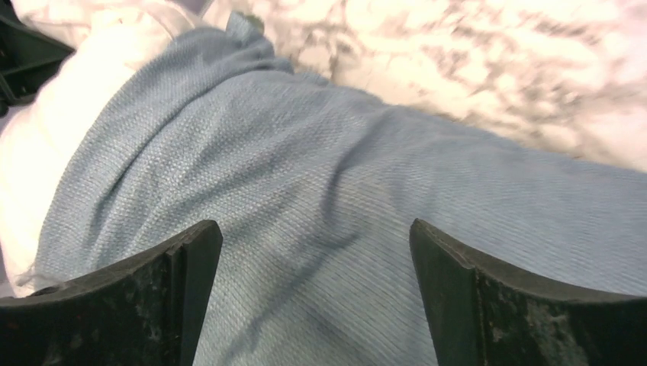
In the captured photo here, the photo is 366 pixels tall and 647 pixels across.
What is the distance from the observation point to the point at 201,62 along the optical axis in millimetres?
226

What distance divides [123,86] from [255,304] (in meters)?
0.16

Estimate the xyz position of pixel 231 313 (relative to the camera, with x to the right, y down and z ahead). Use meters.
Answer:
(-0.051, 0.069, 0.177)

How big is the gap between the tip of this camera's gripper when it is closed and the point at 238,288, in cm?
6.4

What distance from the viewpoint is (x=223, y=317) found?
6.99 inches

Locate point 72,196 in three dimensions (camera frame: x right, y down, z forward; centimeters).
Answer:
(-15.2, 0.7, 19.7)

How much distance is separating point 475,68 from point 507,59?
0.04 meters

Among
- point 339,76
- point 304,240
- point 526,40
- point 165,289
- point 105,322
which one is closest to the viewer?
point 105,322

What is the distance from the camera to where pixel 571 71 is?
0.39m

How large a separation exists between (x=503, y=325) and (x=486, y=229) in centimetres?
13.9

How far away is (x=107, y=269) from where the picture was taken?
0.302 feet

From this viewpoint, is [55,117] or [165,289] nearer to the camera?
[165,289]

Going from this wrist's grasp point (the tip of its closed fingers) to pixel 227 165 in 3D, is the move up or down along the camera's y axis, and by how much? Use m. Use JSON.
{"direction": "up", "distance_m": 0.031}

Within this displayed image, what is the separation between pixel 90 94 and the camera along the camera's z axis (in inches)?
8.41

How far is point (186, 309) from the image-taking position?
113 millimetres

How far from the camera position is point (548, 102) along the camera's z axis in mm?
389

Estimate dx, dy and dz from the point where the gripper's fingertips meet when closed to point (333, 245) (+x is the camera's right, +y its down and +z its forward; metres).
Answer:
(0.010, 0.016, 0.041)

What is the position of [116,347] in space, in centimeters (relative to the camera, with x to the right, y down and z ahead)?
(-4.9, 3.8, 7.6)

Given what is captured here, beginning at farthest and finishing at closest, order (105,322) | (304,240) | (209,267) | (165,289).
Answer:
(304,240) > (209,267) > (165,289) > (105,322)

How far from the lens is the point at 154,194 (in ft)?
0.63

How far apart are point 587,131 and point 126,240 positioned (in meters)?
0.46

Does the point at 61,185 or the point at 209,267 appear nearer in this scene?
the point at 209,267

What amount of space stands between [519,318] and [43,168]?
26.8 cm

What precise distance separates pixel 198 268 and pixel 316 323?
84 mm

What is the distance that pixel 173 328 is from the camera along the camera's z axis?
104 millimetres

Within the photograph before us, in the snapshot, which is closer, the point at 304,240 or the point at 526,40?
the point at 304,240

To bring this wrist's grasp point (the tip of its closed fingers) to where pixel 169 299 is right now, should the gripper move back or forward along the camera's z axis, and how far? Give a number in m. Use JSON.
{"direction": "back", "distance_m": 0.048}
